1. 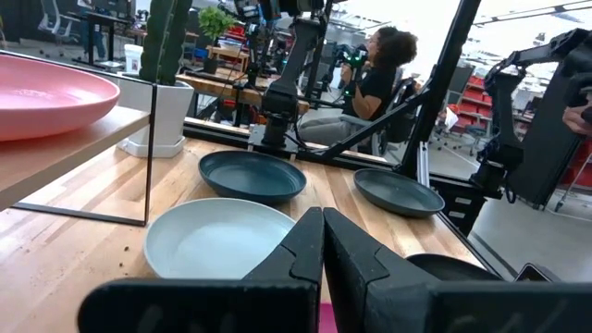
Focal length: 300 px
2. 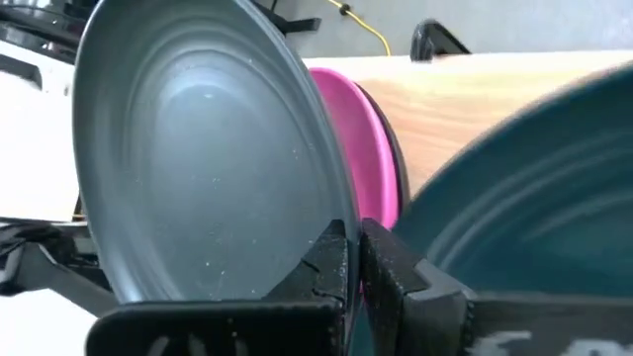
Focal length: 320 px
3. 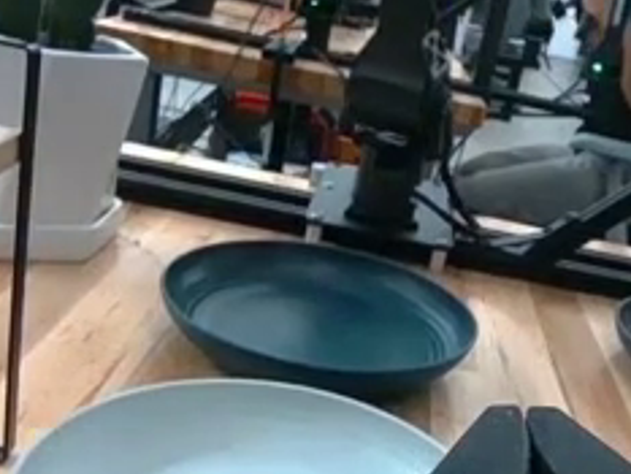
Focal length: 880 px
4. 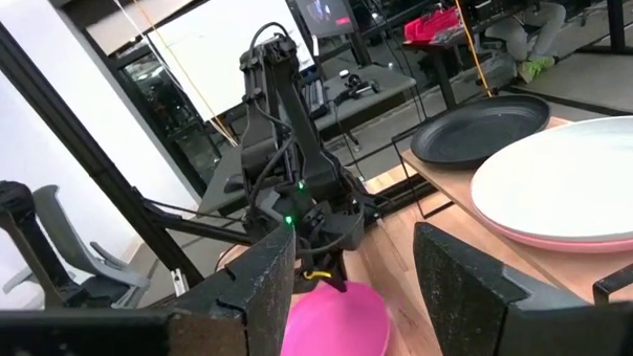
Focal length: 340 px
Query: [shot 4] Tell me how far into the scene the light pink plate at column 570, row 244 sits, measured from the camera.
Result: ~26.3 centimetres
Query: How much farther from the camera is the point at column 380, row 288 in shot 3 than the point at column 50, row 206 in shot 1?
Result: 26.6 centimetres
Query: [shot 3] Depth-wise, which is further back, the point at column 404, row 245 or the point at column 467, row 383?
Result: the point at column 404, row 245
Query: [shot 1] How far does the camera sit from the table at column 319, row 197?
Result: ~60.0 centimetres
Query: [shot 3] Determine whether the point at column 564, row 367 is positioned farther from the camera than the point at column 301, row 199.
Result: no
